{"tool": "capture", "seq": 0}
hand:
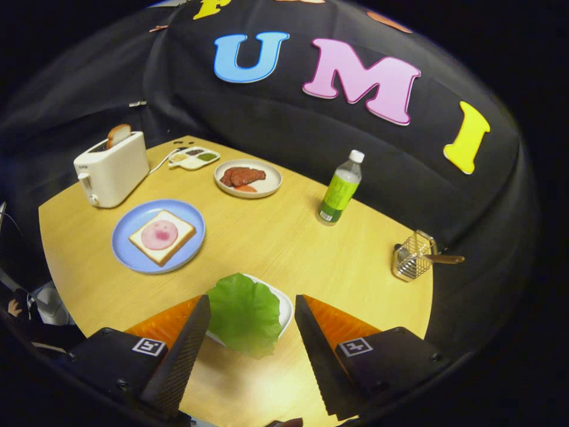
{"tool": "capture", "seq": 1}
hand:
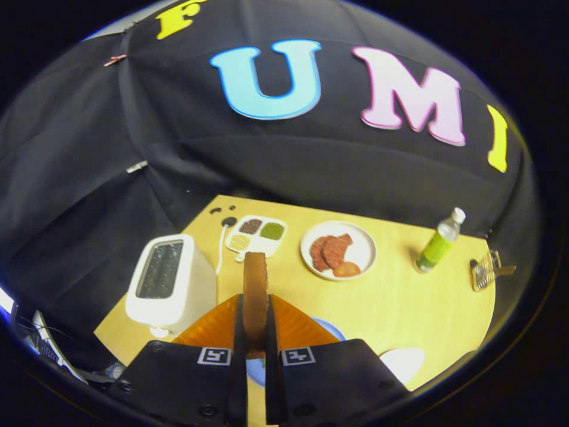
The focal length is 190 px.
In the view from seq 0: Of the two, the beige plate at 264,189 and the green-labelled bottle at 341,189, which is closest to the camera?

the green-labelled bottle

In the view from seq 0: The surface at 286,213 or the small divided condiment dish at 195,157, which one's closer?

the surface at 286,213

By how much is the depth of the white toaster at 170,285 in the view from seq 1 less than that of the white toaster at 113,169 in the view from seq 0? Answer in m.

0.051 metres

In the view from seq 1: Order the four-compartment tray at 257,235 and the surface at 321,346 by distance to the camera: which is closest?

the surface at 321,346

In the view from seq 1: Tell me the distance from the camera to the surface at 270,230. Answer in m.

0.590 metres

